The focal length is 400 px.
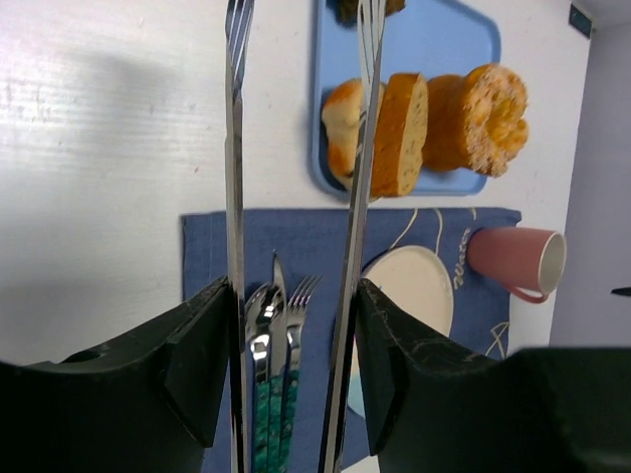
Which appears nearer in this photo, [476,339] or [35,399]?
[35,399]

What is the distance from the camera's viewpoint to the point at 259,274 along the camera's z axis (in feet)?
1.119

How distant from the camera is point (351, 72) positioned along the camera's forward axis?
37.8cm

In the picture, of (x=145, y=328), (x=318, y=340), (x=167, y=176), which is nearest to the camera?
(x=145, y=328)

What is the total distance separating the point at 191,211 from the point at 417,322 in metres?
0.236

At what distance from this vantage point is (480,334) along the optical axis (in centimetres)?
60.8

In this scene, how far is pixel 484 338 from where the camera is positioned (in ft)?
2.022

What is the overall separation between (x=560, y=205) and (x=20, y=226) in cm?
83.0

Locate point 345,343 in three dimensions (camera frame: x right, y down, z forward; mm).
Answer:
(10, 37, 134)

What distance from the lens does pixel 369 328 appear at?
0.108 metres

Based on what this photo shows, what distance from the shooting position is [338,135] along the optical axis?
0.328 metres

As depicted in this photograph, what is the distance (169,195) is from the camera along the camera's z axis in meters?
0.287

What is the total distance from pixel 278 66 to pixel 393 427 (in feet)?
1.028

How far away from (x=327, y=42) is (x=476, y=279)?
398 millimetres

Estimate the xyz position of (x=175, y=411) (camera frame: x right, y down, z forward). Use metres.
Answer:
(-0.030, 0.038, 0.084)

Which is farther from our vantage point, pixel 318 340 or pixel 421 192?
pixel 421 192

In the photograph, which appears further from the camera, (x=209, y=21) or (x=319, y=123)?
(x=319, y=123)

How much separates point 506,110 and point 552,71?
12.72 inches

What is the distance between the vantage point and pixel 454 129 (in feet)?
1.309

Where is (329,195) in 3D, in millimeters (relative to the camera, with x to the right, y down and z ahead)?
(13, -40, 383)

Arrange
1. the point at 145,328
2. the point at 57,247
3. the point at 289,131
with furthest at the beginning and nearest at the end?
1. the point at 289,131
2. the point at 57,247
3. the point at 145,328

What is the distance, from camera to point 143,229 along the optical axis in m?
0.278
